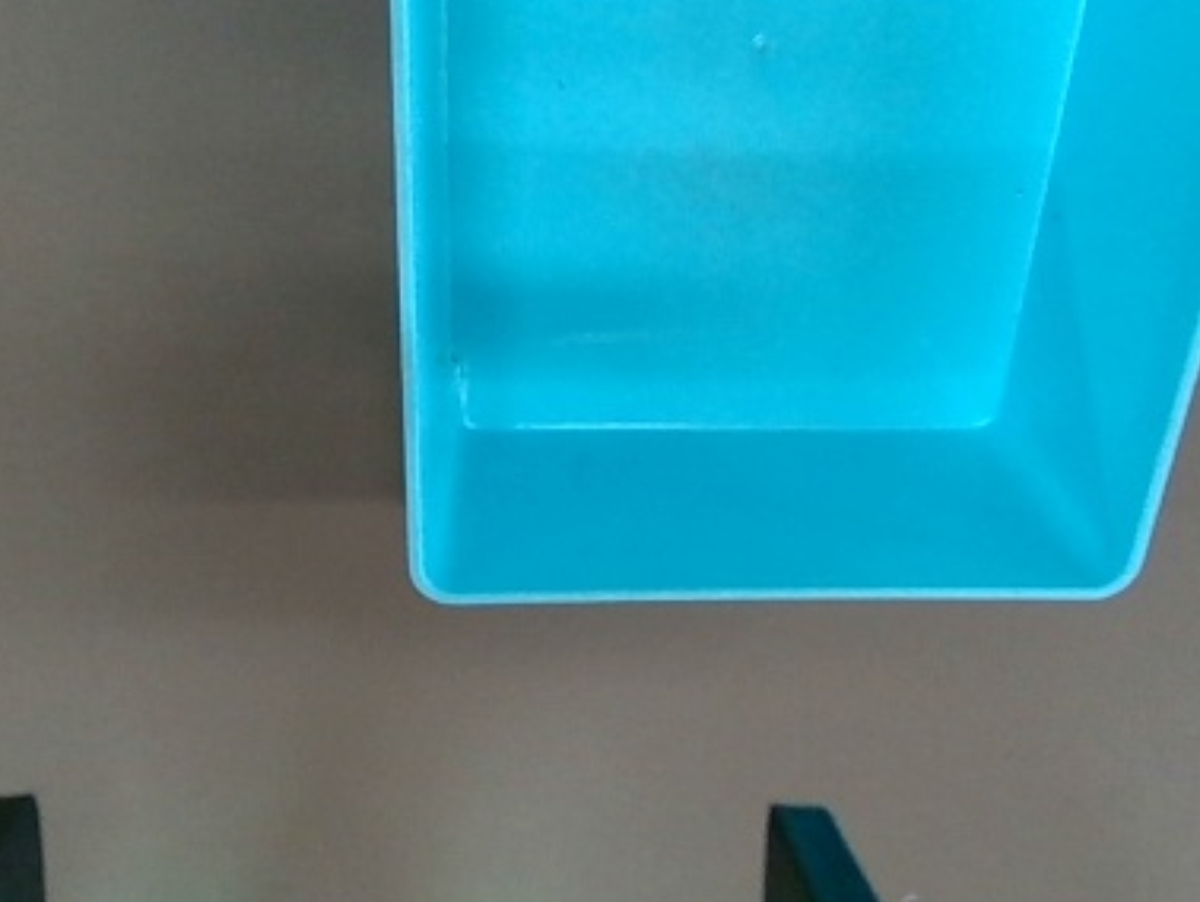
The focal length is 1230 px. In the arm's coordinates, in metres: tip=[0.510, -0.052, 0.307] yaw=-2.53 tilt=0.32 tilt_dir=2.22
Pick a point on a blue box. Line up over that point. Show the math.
Blue box: pixel (744, 579)
Spot straight below the gripper: (445, 212)
Offset right in the image ≈ 0.096 m
Offset up in the image ≈ -0.103 m
Image right, in the arm's axes = (cos(yaw), sin(yaw)) = (cos(-2.53), sin(-2.53)) = (-0.819, -0.574)
Image up, in the arm's axes = (-sin(yaw), cos(yaw)) = (0.574, -0.819)
Move = offset right * image right + offset up * image up = 0.096 * (-0.819, -0.574) + (-0.103) * (0.574, -0.819) = (-0.138, 0.029) m
Goal = tip + move = (0.510, -0.052) + (-0.138, 0.029) = (0.372, -0.023) m
Distance to move = sqrt((-0.138)^2 + 0.029^2) = 0.141 m
Lined up before moving (within 0.02 m)? 0.141 >= 0.02, so no
